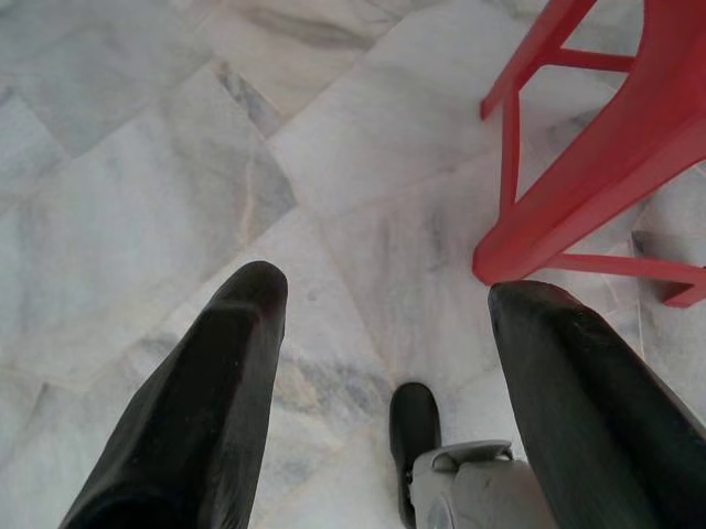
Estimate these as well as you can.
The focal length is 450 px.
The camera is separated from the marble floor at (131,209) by 740 mm.
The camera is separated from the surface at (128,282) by 709 mm.
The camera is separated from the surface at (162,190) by 747 mm.
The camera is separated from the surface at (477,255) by 684 mm.
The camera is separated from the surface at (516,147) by 609 mm.
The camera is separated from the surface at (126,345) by 686 mm.
